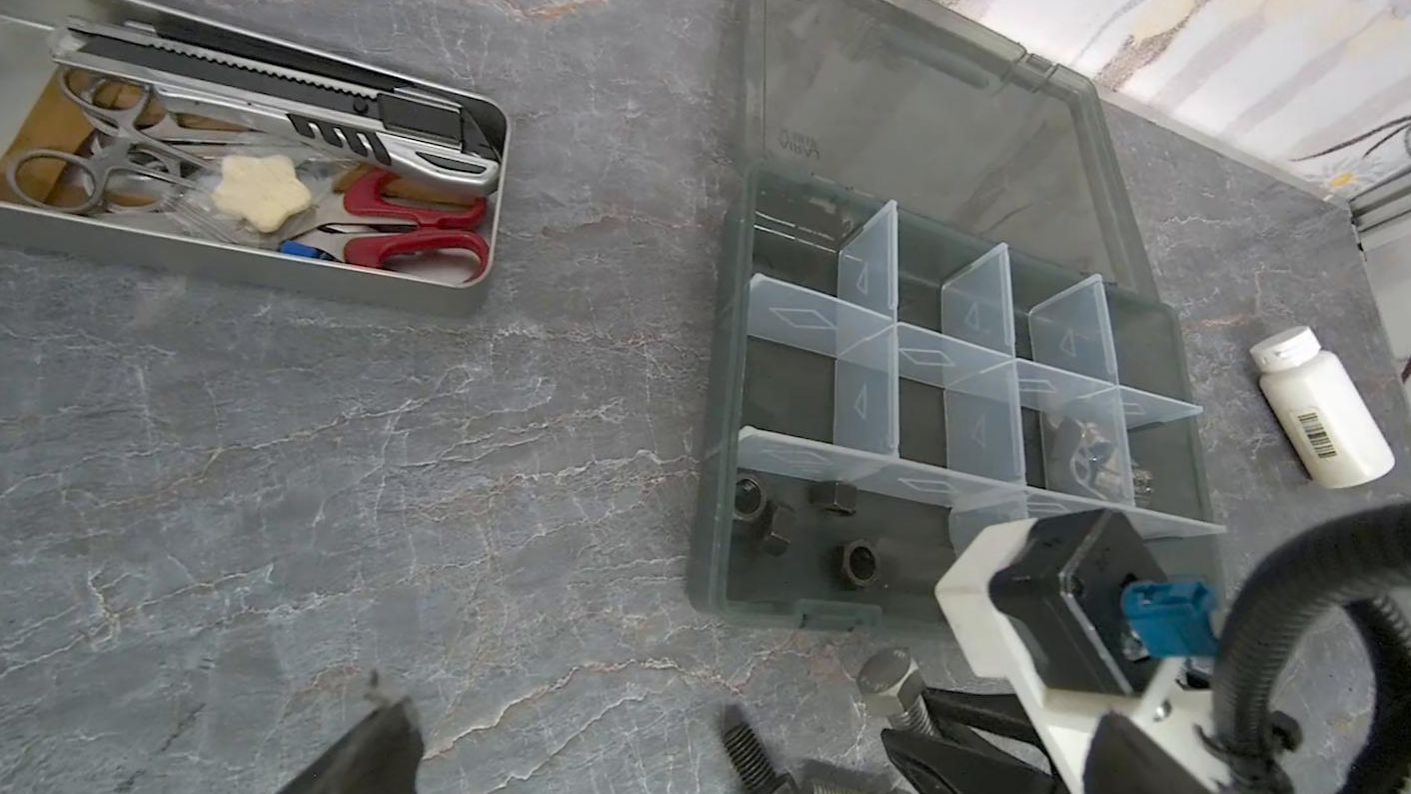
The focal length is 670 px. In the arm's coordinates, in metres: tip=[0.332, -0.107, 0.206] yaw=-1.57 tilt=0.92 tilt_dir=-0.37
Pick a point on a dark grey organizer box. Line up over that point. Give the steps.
Dark grey organizer box: pixel (923, 351)
Where the gripper would land: (530, 674)
Offset right in the picture ≈ 0.170 m
Offset up in the picture ≈ 0.137 m
Picture right, in the arm's axes = (cos(yaw), sin(yaw)) = (cos(-1.57), sin(-1.57)) = (0.001, -1.000)
Picture up, in the arm's axes = (-sin(yaw), cos(yaw)) = (1.000, 0.001)
Move = offset right * picture right + offset up * picture up = 0.170 * (0.001, -1.000) + 0.137 * (1.000, 0.001) = (0.137, -0.170) m
New position = tip + move = (0.332, -0.107) + (0.137, -0.170) = (0.469, -0.277) m
Length of the move = sqrt(0.137^2 + (-0.170)^2) = 0.218 m
Already lined up (within 0.02 m)? 0.218 >= 0.02, so no
